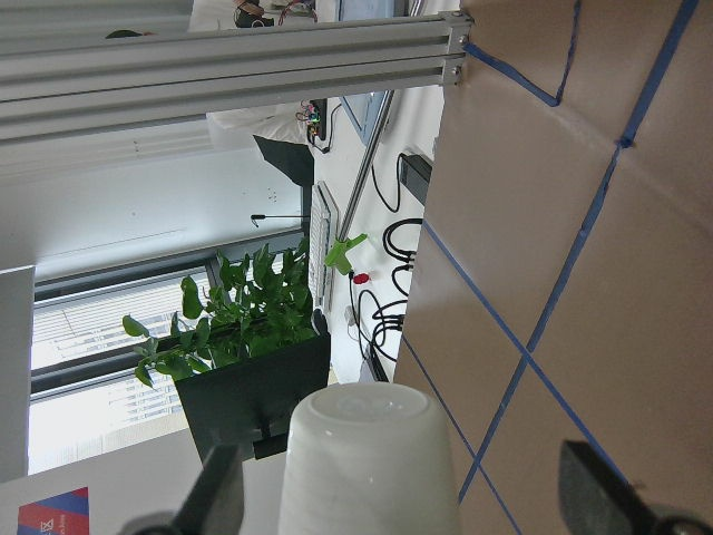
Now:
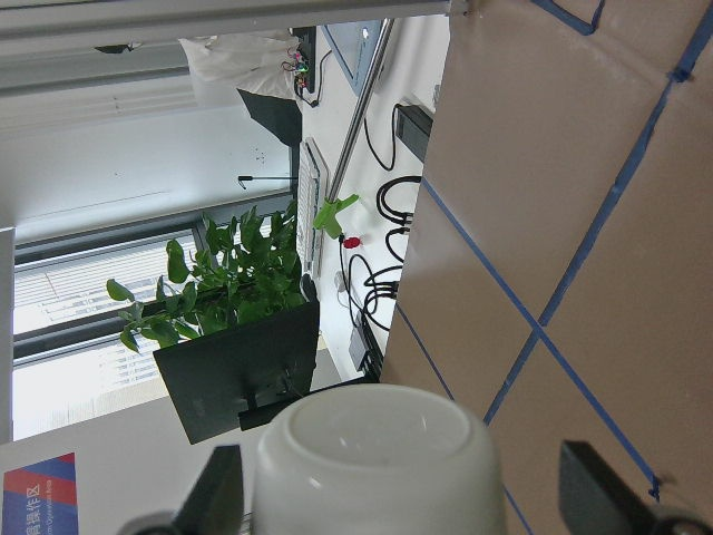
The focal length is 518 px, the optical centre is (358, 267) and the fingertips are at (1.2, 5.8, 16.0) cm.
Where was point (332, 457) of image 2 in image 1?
[340, 418]
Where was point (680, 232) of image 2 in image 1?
[634, 269]
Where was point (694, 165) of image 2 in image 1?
[641, 214]
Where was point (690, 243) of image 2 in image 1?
[642, 278]
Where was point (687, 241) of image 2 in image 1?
[641, 276]
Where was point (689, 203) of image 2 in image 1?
[639, 245]
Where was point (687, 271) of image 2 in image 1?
[642, 301]
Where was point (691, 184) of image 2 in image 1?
[639, 230]
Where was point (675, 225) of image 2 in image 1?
[630, 263]
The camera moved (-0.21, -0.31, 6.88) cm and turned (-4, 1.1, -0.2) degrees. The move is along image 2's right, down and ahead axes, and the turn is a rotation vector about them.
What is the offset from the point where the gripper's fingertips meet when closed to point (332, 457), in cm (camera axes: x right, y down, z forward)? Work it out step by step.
Same point in image 1: (340, 418)
Lens distortion: small
With the camera's turn undone = (340, 418) rotated by (4, -1.1, 0.2) degrees = (330, 380)
Parallax in y = 380 - 457 = -77 px
Pixels from centre = 380 - 267 = 113 px
Depth = (focal length * move down - pixels from centre * move ahead) / parallax = (518 * (-0.31) - 113 * 6.88) / (-77) = (-160.58 - 777.44) / (-77) = -938.02 / (-77) = 12.2 cm
Right of the camera = (x - centre x) * depth / focal length = (332 - 358) * 12.2 / 518 = -0.6 cm
Down from the camera = (y - centre y) * depth / focal length = (457 - 267) * 12.2 / 518 = 4.5 cm
From the fingertips = (right, down, depth) - fingertips = (-0.6, 4.5, 12.2) - (1.2, 5.8, 16.0) = (-1.8, -1.3, -3.8) cm
Would closing now pinch that exact spot? maybe
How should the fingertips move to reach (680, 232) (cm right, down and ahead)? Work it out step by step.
Same point in image 1: (634, 269)
Lens distortion: small
With the camera's turn undone = (634, 269) rotated by (4, -1.1, 0.2) degrees = (622, 234)
Parallax in x = 622 - 680 = -58 px
Pixels from centre = 622 - 358 = 264 px
Depth = (focal length * move right - pixels from centre * move ahead) / parallax = (518 * (-0.21) - 264 * 6.88) / (-58) = (-108.78 - 1816.32) / (-58) = -1925.1 / (-58) = 33.2 cm
Right of the camera = (x - centre x) * depth / focal length = (680 - 358) * 33.2 / 518 = 20.6 cm
Down from the camera = (y - centre y) * depth / focal length = (232 - 267) * 33.2 / 518 = -2.2 cm
From the fingertips = (right, down, depth) - fingertips = (20.6, -2.2, 33.2) - (1.2, 5.8, 16.0) = (19.4, -8.0, 17.2) cm
Would closing now pinch that exact spot? no
